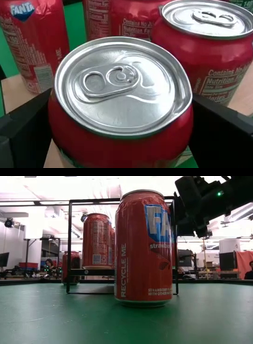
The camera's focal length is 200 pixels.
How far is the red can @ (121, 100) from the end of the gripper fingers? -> 3.7 centimeters
